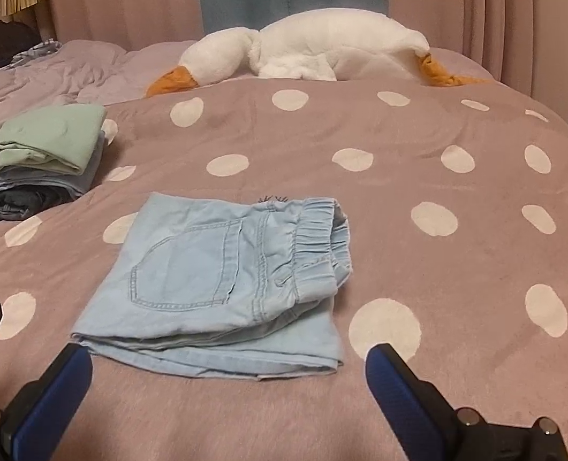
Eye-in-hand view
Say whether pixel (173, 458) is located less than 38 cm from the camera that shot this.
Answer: yes
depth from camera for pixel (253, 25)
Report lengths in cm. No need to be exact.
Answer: I'd estimate 117 cm.
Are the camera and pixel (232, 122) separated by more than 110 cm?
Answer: no
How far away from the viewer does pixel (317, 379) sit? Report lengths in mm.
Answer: 236 mm from the camera.
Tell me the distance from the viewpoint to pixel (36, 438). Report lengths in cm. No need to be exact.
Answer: Depth: 5 cm.
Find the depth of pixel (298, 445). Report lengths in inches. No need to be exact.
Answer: It's roughly 8 in from the lens.
